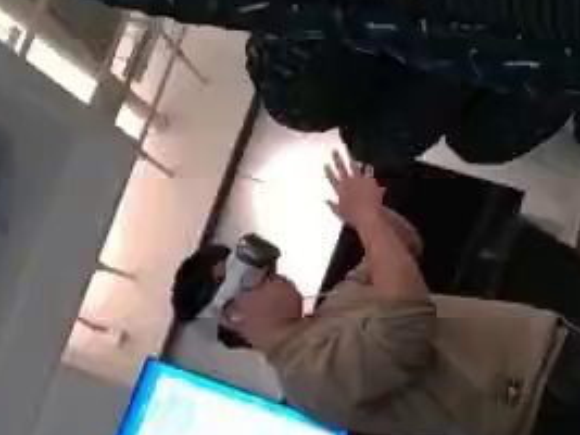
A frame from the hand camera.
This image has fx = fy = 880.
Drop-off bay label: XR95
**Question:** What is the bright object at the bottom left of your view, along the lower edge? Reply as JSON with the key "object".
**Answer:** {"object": "lit screen with a blue border"}

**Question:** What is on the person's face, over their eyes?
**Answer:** A white headset

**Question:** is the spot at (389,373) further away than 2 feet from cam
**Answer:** yes

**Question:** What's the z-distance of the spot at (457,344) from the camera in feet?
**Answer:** The spot at (457,344) sits about 4 feet away.

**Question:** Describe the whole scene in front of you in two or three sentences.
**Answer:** The view is tilted and shows a person in a tan shirt wearing a white headset, with their hands raised. A lit screen with a blue border is at the bottom, and dark, rounded shapes run along the top. The background is a pale, brightly lit indoor space.

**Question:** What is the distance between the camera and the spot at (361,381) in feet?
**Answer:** Roughly 4 feet from the viewpoint.

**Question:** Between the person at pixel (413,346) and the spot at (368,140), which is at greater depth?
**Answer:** The farther one is the person at pixel (413,346).

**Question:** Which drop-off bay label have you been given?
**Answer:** The drop-off bay label is XR95.

